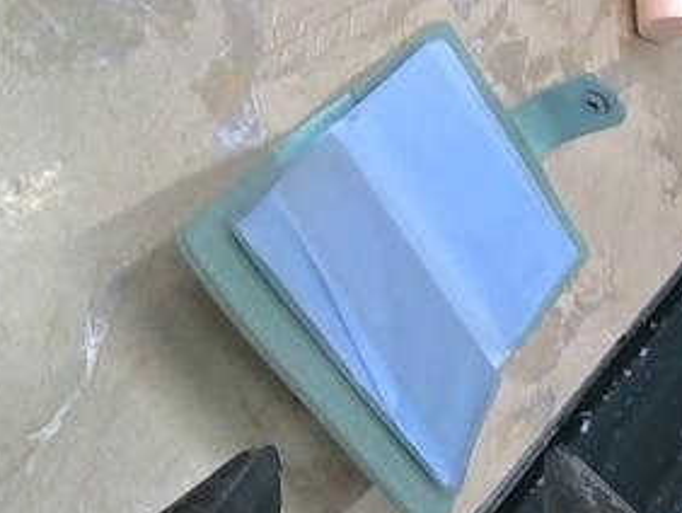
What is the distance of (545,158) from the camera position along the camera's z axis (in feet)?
1.163

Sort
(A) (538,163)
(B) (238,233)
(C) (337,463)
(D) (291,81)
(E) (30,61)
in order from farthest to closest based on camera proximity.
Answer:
(A) (538,163) → (D) (291,81) → (C) (337,463) → (E) (30,61) → (B) (238,233)

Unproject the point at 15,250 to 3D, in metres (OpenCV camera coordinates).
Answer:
(-0.077, -0.001, 0.238)

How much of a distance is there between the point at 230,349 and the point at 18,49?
3.65 inches

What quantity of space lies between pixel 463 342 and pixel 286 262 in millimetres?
77

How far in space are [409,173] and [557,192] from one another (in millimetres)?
82

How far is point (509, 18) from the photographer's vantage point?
1.184ft

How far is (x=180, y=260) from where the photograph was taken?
0.859 ft

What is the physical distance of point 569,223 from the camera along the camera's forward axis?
1.137ft

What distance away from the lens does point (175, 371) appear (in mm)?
253

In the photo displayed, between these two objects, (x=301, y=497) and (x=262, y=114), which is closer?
(x=301, y=497)

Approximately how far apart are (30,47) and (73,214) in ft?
0.143

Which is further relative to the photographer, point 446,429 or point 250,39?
point 250,39

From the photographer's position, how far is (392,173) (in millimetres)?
294

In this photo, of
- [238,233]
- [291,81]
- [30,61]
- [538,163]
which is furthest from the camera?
[538,163]

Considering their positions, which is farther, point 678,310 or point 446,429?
point 678,310

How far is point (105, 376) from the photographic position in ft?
0.795

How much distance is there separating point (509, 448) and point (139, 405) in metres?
0.129

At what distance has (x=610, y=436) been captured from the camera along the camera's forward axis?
0.338 metres

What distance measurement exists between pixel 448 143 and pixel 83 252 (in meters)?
0.124

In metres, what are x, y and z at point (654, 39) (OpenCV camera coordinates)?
(0.140, -0.097, 0.413)

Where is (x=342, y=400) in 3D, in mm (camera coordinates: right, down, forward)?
(1, 36, 235)

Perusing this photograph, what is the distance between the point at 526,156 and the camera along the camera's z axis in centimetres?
33.7
